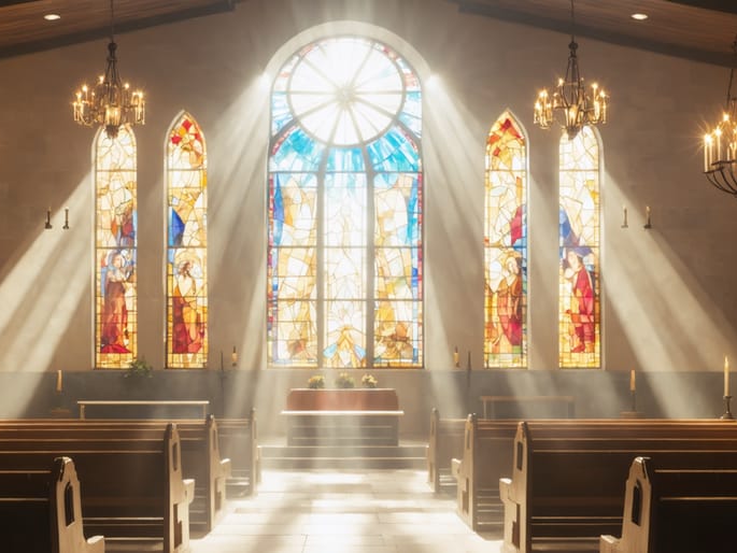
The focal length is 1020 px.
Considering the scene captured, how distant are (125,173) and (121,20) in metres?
2.04

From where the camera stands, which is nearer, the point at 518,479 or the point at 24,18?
the point at 518,479

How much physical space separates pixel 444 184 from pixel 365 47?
2334 mm

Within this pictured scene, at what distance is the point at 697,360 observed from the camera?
13.5m

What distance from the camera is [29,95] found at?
13.6 m

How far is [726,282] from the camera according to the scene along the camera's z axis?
13590 millimetres

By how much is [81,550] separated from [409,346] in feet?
31.7

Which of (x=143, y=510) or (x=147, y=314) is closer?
(x=143, y=510)

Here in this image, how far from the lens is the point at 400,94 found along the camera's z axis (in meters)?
14.3

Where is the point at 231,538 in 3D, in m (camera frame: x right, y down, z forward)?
(-1.00, 1.92, 7.46)

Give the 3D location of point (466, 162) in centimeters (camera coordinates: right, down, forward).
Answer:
(133, -154, 1386)

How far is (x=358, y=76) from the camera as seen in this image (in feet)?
47.4

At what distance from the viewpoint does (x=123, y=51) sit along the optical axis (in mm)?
13751

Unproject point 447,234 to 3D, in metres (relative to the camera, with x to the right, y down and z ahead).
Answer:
(1.06, -0.58, 13.81)

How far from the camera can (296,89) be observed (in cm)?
1434

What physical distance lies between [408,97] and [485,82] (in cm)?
113

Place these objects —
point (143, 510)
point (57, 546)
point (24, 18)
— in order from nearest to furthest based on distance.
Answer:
point (57, 546)
point (143, 510)
point (24, 18)

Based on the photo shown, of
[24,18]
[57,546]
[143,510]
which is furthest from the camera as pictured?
[24,18]

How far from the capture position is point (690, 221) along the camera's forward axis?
44.8 ft

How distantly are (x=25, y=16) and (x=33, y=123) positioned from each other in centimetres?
163

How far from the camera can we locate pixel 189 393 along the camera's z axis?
529 inches

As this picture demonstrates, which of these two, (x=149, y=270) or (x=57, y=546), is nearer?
(x=57, y=546)

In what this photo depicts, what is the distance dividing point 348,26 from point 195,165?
286cm
